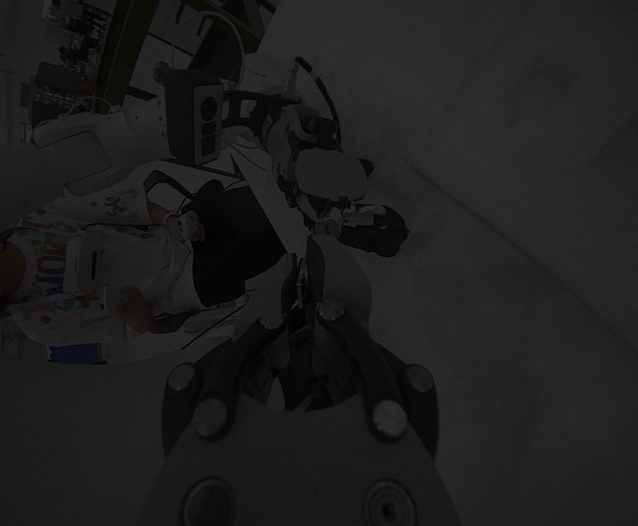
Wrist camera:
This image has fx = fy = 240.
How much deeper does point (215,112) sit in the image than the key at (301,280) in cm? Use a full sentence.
In this image, point (215,112) is behind the key at (301,280) by roughly 7.8 cm.
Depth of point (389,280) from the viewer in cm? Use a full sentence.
Relative to the camera, point (389,280) sits at a depth of 31.0 cm.
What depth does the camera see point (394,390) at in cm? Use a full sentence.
In this image, the depth of point (394,390) is roughly 6.3 cm.
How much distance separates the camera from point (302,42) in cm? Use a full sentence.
Looking through the camera, point (302,42) is about 38.5 cm away.
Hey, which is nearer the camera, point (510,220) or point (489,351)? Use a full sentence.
Point (510,220) and point (489,351) differ in depth, and the closer of them is point (510,220).
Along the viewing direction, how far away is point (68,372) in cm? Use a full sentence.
The z-distance from the camera to point (68,372) is 27.2 cm.
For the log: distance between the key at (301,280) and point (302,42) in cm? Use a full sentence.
Point (302,42) lies at a distance from the key at (301,280) of about 46.0 cm.
